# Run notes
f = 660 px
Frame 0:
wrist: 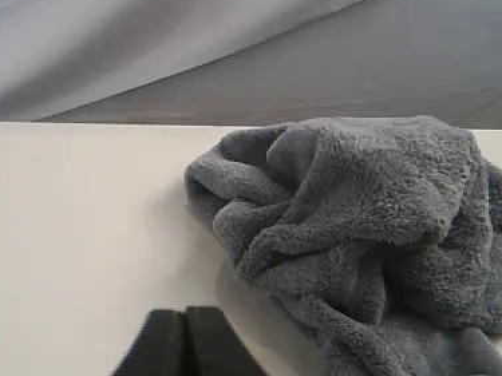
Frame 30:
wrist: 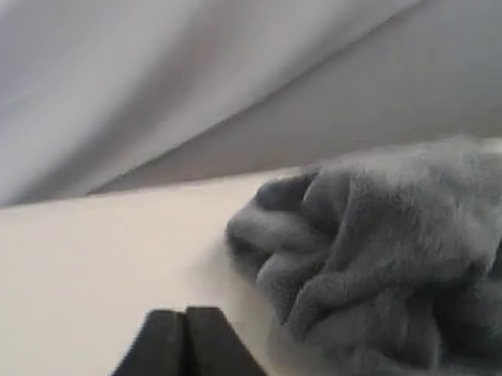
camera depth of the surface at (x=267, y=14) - 41 in
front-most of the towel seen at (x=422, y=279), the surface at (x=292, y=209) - the towel seen at (x=422, y=279)
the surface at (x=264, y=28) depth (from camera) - 41 in
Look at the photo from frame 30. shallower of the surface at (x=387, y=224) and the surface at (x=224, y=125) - the surface at (x=387, y=224)
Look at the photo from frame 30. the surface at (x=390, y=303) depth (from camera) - 15 in
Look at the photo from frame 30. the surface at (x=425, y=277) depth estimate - 15 in
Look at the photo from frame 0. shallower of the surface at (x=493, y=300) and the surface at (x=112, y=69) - the surface at (x=493, y=300)
